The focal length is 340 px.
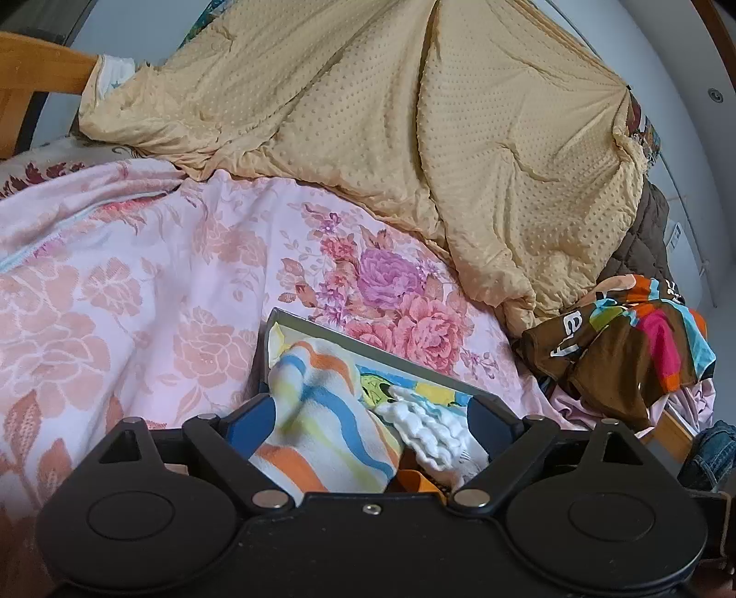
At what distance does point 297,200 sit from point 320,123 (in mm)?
187

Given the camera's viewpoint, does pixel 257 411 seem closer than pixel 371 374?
Yes

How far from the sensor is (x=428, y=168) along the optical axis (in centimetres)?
68.4

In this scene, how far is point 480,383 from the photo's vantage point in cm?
55.0

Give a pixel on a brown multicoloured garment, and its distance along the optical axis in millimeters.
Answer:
[634, 349], 524 millimeters

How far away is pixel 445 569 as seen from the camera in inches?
1.67

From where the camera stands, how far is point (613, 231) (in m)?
0.664

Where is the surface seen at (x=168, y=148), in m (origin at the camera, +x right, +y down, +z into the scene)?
(-0.280, -0.233, 0.371)

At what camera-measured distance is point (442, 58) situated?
27.46 inches

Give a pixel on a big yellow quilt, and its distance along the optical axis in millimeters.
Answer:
[414,137], 704 millimeters

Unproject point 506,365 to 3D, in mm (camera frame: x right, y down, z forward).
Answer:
(258, 91, 625)

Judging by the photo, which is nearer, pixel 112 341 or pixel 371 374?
pixel 112 341

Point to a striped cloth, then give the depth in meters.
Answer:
[321,422], 0.163 meters

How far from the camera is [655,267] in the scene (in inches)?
27.19

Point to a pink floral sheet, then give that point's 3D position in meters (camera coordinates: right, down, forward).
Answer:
[137, 313], at (-0.114, -0.002, 0.139)

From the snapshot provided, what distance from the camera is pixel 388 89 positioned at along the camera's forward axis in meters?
0.662

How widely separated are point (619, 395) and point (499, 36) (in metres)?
1.075

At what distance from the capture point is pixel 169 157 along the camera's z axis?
38.3cm

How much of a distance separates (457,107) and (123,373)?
90.7cm

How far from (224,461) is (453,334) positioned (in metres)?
0.530

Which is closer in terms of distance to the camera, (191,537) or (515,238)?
(191,537)
